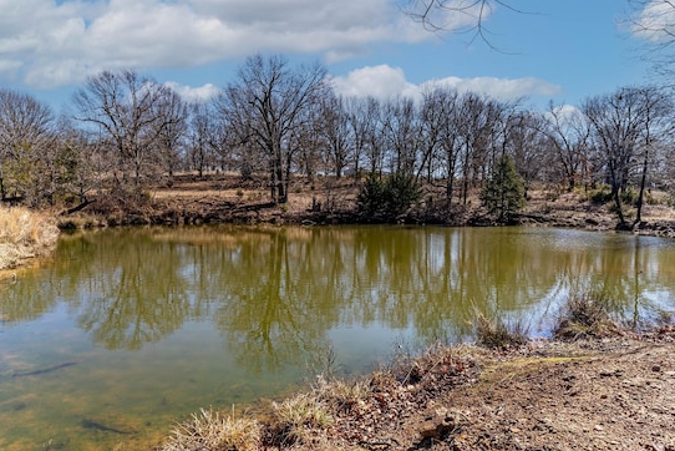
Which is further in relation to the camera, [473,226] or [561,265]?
[473,226]

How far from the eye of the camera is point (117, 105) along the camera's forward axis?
35440 mm

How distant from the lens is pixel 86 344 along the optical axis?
28.7 ft

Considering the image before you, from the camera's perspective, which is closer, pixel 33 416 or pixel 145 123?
pixel 33 416

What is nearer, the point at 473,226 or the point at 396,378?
the point at 396,378

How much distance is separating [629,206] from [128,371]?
3717 cm

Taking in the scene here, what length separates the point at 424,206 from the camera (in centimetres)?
3678

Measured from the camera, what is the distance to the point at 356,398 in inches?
214

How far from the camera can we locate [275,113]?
1469 inches

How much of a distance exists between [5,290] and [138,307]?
397 centimetres

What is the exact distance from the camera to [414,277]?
49.2ft

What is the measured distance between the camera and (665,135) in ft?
25.5

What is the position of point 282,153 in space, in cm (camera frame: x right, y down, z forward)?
(-439, -567, 3701)

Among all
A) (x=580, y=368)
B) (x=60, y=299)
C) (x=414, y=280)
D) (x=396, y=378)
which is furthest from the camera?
(x=414, y=280)

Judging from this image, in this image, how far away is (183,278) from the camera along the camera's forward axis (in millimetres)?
14754

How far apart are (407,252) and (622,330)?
1287 centimetres

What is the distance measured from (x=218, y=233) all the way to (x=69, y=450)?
78.7 ft

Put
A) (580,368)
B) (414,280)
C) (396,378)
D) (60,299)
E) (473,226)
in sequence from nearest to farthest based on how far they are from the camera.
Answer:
(580,368) → (396,378) → (60,299) → (414,280) → (473,226)

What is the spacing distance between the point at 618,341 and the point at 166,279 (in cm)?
1221

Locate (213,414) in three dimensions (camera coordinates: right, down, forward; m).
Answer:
(-1.56, 2.38, 5.84)

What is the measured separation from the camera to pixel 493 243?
23.6 m

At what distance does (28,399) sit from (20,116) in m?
47.2

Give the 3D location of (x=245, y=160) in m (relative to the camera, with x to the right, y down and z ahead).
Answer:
(-7.54, -5.38, 38.44)
